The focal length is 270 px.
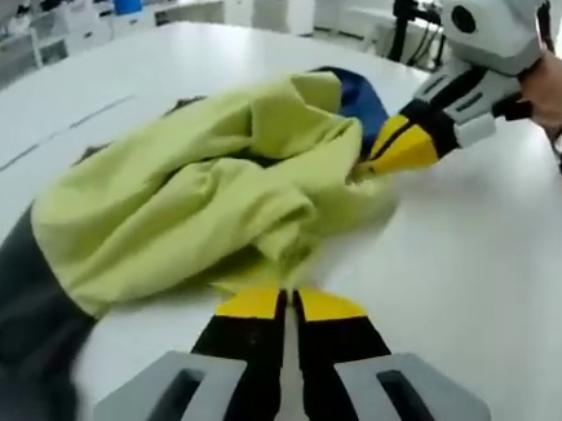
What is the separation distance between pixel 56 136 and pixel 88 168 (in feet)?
0.58

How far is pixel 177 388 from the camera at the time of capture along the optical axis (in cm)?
5.4

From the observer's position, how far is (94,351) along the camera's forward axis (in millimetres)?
108

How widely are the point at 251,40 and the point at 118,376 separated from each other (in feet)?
2.10

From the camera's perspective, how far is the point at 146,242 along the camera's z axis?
140 mm

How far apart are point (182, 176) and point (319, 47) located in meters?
0.50

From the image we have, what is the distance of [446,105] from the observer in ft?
0.57

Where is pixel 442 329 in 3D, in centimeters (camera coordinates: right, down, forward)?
(8.9, 7.1, 12.5)

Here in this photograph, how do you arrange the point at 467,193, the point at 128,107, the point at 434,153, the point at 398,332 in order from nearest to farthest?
1. the point at 398,332
2. the point at 434,153
3. the point at 467,193
4. the point at 128,107

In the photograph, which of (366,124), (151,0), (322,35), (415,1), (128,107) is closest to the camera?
(366,124)

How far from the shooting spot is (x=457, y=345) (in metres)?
0.12

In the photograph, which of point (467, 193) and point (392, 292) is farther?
point (467, 193)

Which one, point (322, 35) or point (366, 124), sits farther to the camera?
point (322, 35)

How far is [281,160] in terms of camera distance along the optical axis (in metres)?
0.19

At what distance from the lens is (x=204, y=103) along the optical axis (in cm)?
20.7

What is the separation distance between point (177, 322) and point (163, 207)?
64 millimetres

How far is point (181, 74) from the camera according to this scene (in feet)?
1.22

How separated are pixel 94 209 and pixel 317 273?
134 mm

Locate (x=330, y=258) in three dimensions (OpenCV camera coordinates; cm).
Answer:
(2.9, 2.9, 16.1)

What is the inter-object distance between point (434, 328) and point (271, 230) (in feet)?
0.35

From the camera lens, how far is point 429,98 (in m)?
0.18

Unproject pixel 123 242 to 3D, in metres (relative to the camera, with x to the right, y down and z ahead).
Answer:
(-0.088, 0.020, 0.135)

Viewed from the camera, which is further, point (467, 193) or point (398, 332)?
point (467, 193)
